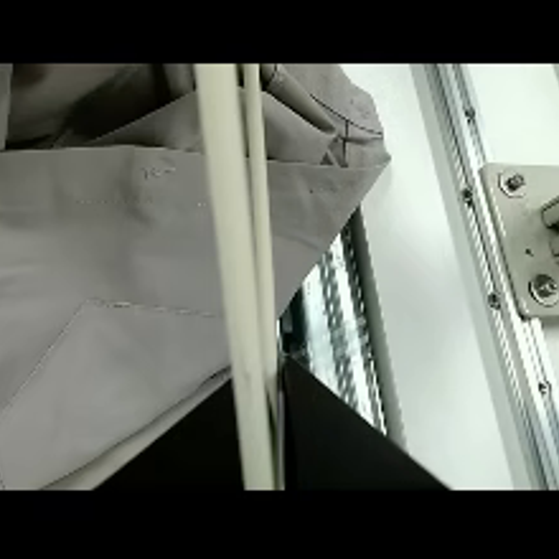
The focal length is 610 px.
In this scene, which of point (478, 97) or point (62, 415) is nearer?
point (62, 415)

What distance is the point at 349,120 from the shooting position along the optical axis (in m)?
0.356

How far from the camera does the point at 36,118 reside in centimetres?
29.5

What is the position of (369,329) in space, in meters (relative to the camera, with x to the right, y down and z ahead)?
(0.049, 0.027, 0.337)

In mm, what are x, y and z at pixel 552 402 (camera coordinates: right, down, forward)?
(152, 69, 346)

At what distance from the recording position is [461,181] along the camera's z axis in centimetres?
38.6

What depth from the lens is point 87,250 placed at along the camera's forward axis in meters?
0.284

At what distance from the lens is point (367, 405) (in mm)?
321

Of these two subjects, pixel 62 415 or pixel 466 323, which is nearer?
pixel 62 415

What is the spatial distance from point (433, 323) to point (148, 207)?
0.170 meters

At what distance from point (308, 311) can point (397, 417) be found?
72 mm

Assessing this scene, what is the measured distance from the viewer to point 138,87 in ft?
1.052

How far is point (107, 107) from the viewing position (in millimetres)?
313

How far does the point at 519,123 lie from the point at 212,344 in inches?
10.70

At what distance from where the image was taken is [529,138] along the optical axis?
41.9 centimetres

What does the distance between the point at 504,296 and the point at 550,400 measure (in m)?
0.063

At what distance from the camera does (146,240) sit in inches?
11.53

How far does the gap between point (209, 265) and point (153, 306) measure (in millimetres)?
35

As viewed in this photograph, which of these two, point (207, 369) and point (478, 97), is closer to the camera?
point (207, 369)

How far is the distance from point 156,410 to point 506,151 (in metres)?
0.283

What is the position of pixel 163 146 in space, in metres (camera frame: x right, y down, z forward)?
(-0.058, -0.067, 0.306)
